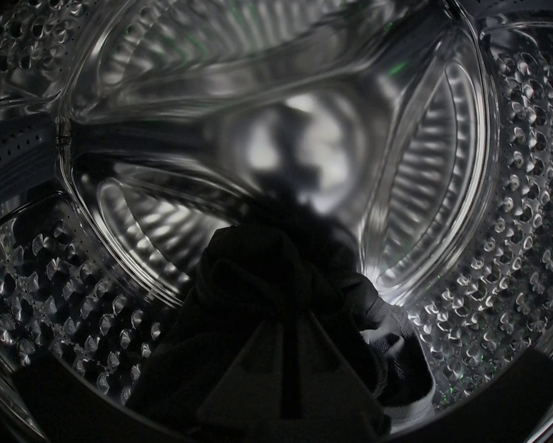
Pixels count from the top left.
Quick one: depth of point [174, 290], in centimeters?
18.5 centimetres
Guess how far point [129, 243] is from the lens. (in centimeters)
16.3 centimetres
Which has the larger distance to the camera, point [130, 174] or point [162, 247]?
Point [162, 247]
What distance separates point [162, 247] from point [174, 290], in centimeters?
5.5 centimetres
I'm trying to tell which is farther from the camera, point [394, 299] or point [131, 137].
Point [394, 299]
